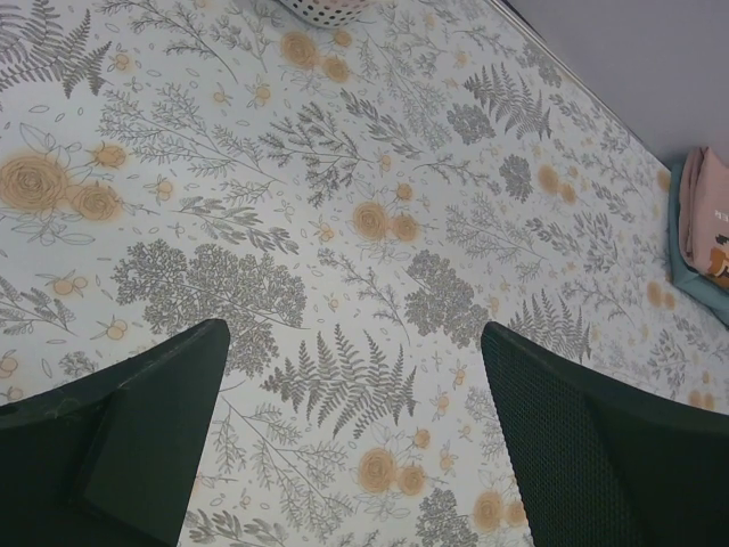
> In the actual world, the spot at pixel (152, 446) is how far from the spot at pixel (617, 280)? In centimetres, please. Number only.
67.7
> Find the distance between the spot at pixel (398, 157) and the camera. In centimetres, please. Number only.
47.5
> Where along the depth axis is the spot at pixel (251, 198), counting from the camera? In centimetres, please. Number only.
39.2
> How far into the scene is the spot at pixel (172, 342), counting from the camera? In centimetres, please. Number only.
11.9
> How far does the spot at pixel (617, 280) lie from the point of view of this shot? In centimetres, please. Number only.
62.9
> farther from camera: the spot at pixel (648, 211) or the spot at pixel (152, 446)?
spot at pixel (648, 211)
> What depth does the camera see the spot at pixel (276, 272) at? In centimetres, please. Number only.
39.3
